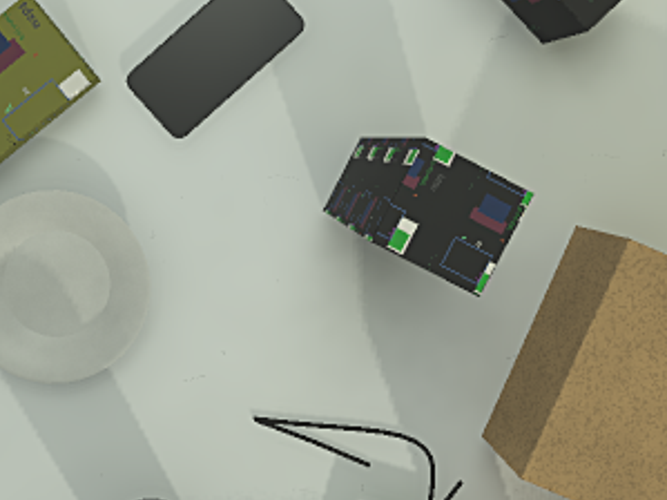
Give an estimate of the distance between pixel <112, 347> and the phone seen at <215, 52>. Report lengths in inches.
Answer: 10.1 inches
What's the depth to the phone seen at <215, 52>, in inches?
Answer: 26.6 inches
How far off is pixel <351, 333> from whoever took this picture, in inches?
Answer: 28.8 inches
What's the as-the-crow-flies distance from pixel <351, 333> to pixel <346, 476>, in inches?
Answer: 4.9 inches
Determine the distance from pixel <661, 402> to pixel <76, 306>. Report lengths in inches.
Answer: 18.0 inches
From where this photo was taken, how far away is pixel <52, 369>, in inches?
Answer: 26.9 inches
